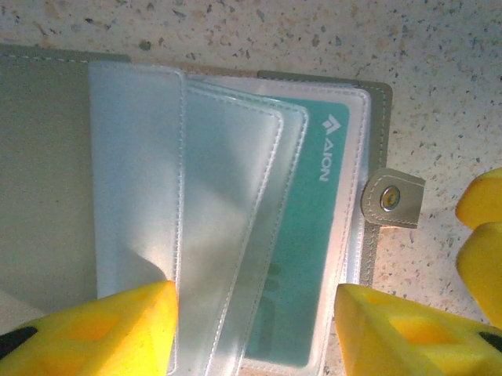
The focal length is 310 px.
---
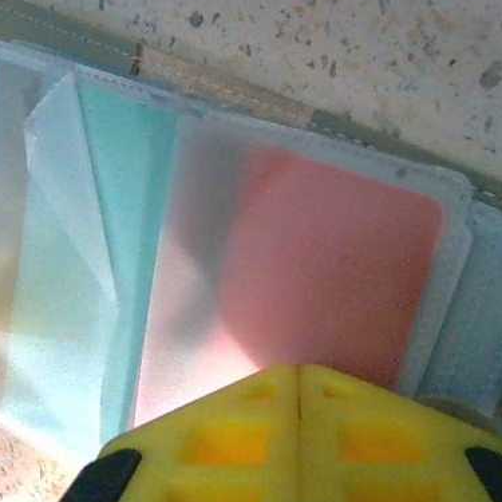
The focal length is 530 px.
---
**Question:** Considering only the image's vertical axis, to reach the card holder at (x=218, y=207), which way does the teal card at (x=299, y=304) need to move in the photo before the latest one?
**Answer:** Up

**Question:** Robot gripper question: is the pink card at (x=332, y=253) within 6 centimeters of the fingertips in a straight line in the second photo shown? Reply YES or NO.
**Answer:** YES

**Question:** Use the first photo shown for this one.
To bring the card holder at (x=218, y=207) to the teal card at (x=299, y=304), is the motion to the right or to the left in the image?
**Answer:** Right

